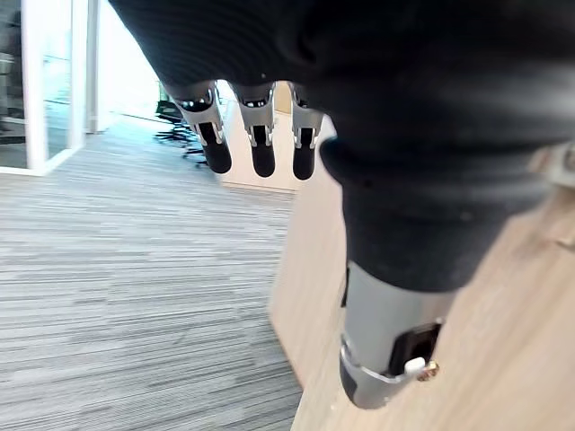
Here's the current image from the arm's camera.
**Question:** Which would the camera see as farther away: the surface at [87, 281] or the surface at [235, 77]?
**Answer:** surface at [87, 281]

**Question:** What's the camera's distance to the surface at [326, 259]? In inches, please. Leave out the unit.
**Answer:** 30.9

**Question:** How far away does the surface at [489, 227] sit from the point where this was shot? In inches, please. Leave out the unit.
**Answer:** 2.5

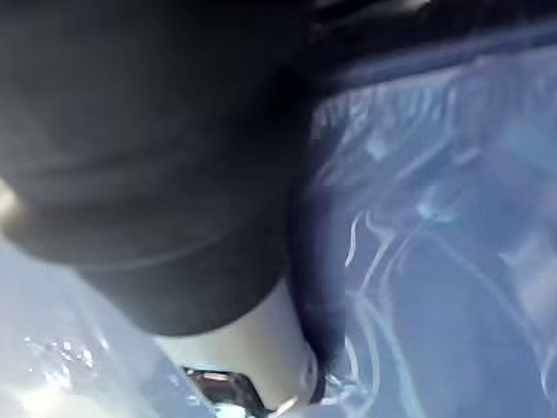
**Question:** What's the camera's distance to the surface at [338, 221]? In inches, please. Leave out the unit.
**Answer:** 2.6

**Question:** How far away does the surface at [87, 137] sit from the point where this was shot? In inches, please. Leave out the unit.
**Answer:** 2.8

